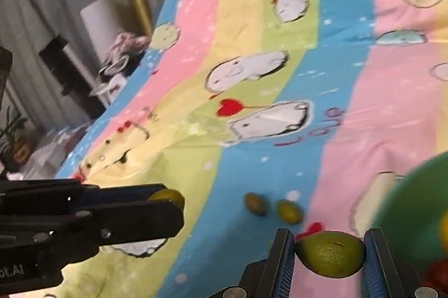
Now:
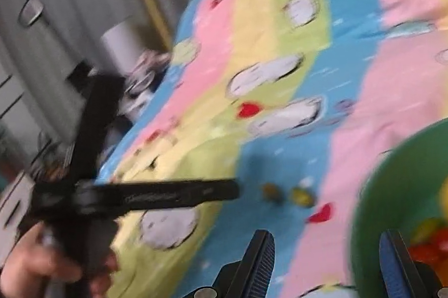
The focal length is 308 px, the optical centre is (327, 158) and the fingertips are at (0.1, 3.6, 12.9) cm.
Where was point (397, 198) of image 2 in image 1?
[397, 227]
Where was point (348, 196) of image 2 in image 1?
[341, 217]
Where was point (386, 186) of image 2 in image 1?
[389, 214]
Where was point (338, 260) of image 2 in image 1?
[334, 289]
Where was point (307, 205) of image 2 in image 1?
[295, 222]
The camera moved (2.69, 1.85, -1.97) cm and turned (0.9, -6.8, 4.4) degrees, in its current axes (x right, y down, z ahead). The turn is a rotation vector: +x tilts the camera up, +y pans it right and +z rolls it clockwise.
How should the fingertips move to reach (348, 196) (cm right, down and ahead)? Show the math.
In image 1: (341, 217)
Lens distortion: small
With the camera's turn undone = (341, 217) rotated by (-0.9, 6.8, -4.4) degrees = (383, 220)
Shift in x = 383 - 348 = 35 px
Pixels from centre = 383 - 327 = 56 px
Depth = (focal length · move right - pixels from centre · move ahead) / shift = (308 · 2.69 - 56 · (-1.97)) / 35 = (828.52 - (-110.32)) / 35 = 938.84 / 35 = 26.8 cm
Right of the camera = (x - centre x) · depth / focal length = (348 - 327) · 26.8 / 308 = 1.8 cm
Down from the camera = (y - centre y) · depth / focal length = (196 - 158) · 26.8 / 308 = 3.3 cm
Offset = (right, down, depth) - fingertips = (1.8, 3.3, 26.8) - (0.1, 3.6, 12.9) = (1.7, -0.3, 13.9) cm
Between the fingers? no
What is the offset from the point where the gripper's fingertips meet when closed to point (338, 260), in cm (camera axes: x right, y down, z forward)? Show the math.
In image 1: (334, 289)
Lens distortion: small
With the camera's turn undone = (334, 289) rotated by (-0.9, 6.8, -4.4) degrees = (381, 294)
Shift in x = 381 - 338 = 43 px
Pixels from centre = 381 - 327 = 54 px
Depth = (focal length · move right - pixels from centre · move ahead) / shift = (308 · 2.69 - 54 · (-1.97)) / 43 = (828.52 - (-106.38)) / 43 = 934.9 / 43 = 21.7 cm
Right of the camera ≈ 0.8 cm
Down from the camera ≈ 7.5 cm
Offset = (right, down, depth) - fingertips = (0.8, 7.5, 21.7) - (0.1, 3.6, 12.9) = (0.7, 3.9, 8.8) cm
Between the fingers? no
